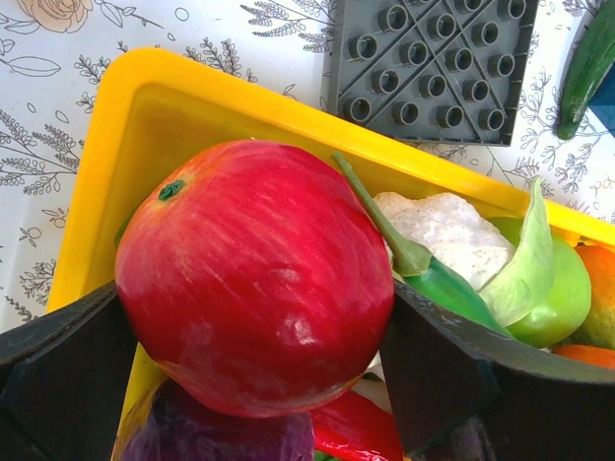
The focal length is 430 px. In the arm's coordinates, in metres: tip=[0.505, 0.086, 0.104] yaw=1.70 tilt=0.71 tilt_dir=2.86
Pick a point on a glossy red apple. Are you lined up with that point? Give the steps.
Glossy red apple: at (253, 271)
Going straight down, the gripper lands at: (257, 282)
Offset right in the picture ≈ -0.017 m
Offset up in the picture ≈ 0.020 m
Picture right, in the arm's axes = (cos(yaw), sin(yaw)) = (cos(1.70), sin(1.70)) = (-0.129, 0.992)
Picture up, in the arm's axes = (-sin(yaw), cos(yaw)) = (-0.992, -0.129)
Move = offset right × picture right + offset up × picture up = -0.017 × (-0.129, 0.992) + 0.020 × (-0.992, -0.129) = (-0.018, -0.019) m
Target = tip + move = (0.505, 0.086) + (-0.018, -0.019) = (0.487, 0.067) m
Distance to move = √((-0.018)² + (-0.019)²) = 0.026 m
Lined up (within 0.02 m)? 0.026 ≥ 0.02, so no
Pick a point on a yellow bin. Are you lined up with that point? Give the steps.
Yellow bin: at (175, 106)
Going straight down, the gripper lands at: (257, 282)
Offset right in the picture ≈ -0.020 m
Offset up in the picture ≈ 0.060 m
Picture right, in the arm's axes = (cos(yaw), sin(yaw)) = (cos(1.70), sin(1.70)) = (-0.129, 0.992)
Picture up, in the arm's axes = (-sin(yaw), cos(yaw)) = (-0.992, -0.129)
Move = offset right × picture right + offset up × picture up = -0.020 × (-0.129, 0.992) + 0.060 × (-0.992, -0.129) = (-0.057, -0.028) m
Target = tip + move = (0.505, 0.086) + (-0.057, -0.028) = (0.448, 0.058) m
Distance to move = √((-0.057)² + (-0.028)²) = 0.064 m
Lined up (within 0.02 m)? 0.064 ≥ 0.02, so no
